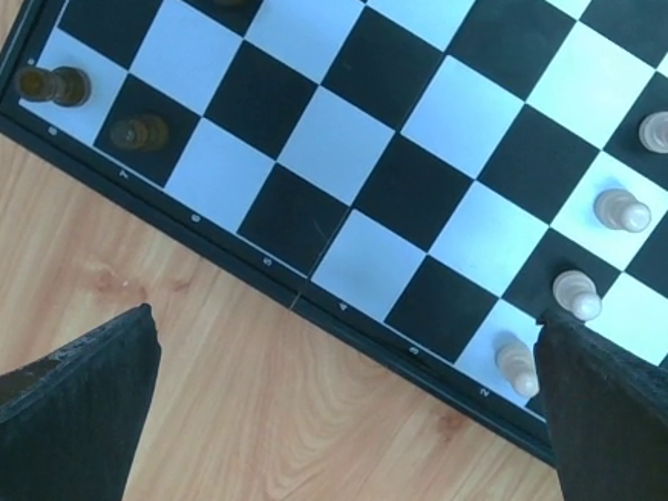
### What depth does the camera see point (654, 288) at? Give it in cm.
26.5 centimetres.

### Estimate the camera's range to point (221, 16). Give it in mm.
Close to 263 millimetres.

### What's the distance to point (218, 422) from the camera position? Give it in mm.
Somewhere near 322 millimetres.

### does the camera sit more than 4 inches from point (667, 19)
yep

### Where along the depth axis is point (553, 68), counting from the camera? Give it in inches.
9.9 inches from the camera.

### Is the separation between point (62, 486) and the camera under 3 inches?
nope

